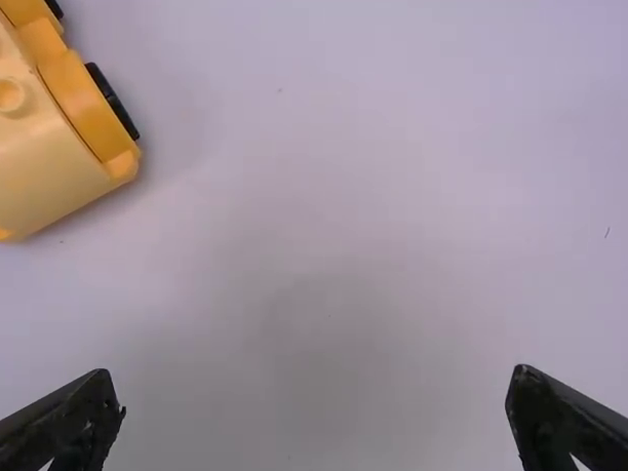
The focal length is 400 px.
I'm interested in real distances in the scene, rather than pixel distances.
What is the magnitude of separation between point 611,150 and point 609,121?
0.046 feet

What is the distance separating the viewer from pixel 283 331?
0.497 feet

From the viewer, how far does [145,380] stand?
0.459ft

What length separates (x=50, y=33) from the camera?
12.4 cm

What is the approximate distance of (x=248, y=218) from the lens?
5.99 inches

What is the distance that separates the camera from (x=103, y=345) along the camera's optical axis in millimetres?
138

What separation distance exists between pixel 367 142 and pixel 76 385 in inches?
5.10

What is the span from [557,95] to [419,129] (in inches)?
2.89

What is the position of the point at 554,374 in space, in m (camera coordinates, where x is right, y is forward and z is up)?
(0.106, 0.175, -0.061)

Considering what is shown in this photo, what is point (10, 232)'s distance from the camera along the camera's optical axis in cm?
11.8

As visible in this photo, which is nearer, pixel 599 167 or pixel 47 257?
pixel 47 257

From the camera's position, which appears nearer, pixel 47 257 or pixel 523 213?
pixel 47 257

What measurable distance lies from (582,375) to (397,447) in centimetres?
9.2

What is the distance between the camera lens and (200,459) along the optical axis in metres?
0.142

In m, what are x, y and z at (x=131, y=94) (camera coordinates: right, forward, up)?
(-0.067, 0.147, 0.052)

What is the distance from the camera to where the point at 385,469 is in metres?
0.156

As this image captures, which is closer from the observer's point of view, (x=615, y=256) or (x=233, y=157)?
(x=233, y=157)

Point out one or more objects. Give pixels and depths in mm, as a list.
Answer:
- car (41, 135): 107 mm
